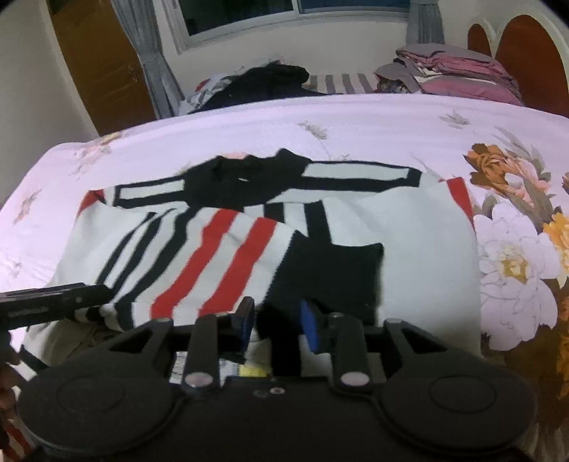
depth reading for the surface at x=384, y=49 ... 130.9cm.
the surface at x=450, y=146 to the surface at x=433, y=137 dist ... 2.8cm.
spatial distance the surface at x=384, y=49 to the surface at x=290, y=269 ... 184.1cm.
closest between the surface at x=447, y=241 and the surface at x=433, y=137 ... The surface at x=447, y=241.
